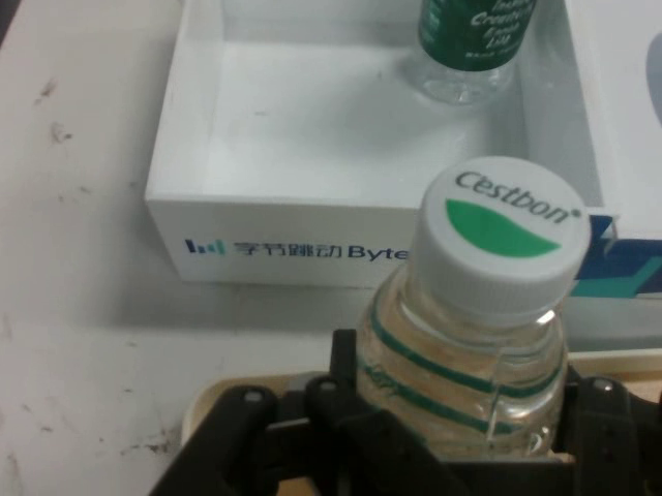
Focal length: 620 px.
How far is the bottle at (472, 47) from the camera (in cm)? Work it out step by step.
Real size ~ 5.4 cm
Opposite edges: (419, 37), (515, 56)
Size in pixels = sqrt((515 - 419)**2 + (56 - 37)**2) = 98 px
Distance = focal length * real size / size in pixels = 620 * 5.4 / 98 = 34.2 cm
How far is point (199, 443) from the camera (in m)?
0.112
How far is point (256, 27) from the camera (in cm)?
41.1
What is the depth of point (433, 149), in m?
0.365
